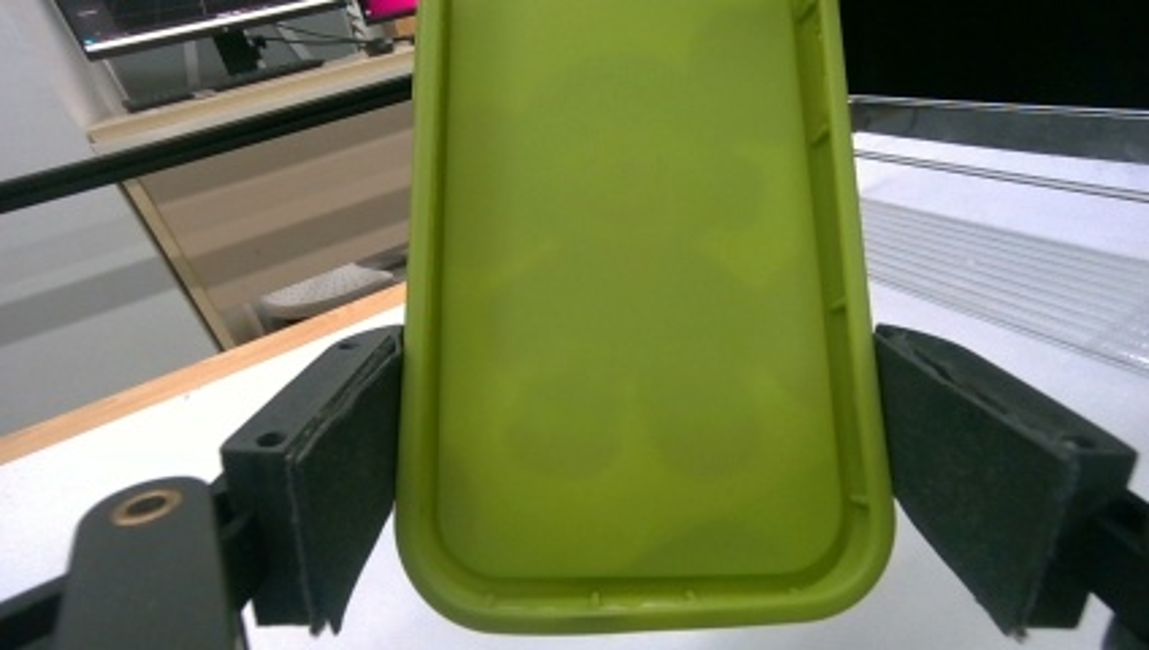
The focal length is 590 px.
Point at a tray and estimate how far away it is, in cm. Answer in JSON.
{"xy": [643, 478], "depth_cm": 8.9}
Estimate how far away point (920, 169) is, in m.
0.457
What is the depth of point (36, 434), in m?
0.422
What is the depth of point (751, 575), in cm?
8.7
